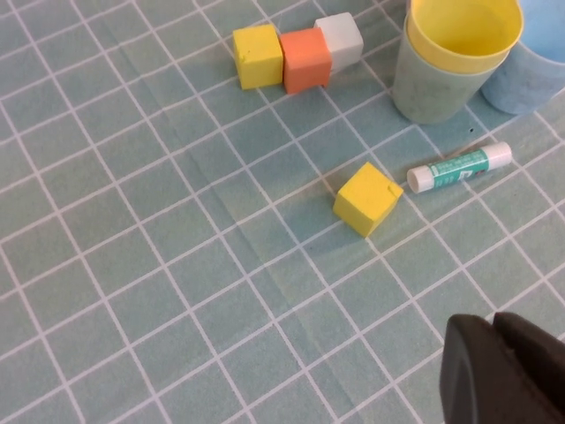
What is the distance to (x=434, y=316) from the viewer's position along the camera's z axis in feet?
1.292

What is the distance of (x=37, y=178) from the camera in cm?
42.1

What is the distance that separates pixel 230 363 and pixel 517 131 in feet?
0.993

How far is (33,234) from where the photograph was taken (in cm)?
40.4

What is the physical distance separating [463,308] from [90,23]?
1.294 feet

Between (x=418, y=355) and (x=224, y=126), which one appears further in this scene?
(x=224, y=126)

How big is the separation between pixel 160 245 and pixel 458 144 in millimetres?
255

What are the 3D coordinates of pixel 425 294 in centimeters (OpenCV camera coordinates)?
(10.5, 5.6, 39.9)

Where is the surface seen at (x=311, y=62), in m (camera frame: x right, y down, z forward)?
(0.021, -0.125, 0.430)

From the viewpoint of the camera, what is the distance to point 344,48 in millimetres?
447

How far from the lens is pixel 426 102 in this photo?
1.362ft

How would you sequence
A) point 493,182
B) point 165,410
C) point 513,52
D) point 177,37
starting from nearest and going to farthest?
1. point 165,410
2. point 513,52
3. point 493,182
4. point 177,37

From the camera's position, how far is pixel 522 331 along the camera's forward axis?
0.103 metres

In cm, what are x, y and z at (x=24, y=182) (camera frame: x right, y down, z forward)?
(-20.1, -2.8, 42.0)

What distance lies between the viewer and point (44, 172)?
1.389ft

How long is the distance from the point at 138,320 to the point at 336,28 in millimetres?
283

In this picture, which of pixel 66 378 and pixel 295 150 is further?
pixel 295 150

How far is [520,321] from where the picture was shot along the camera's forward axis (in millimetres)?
109

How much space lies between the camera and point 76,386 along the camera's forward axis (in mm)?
365

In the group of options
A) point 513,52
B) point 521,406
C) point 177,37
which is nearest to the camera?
point 521,406

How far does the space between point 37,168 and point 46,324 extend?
125 millimetres

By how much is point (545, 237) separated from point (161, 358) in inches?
11.91

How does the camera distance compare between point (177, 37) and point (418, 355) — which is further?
point (177, 37)
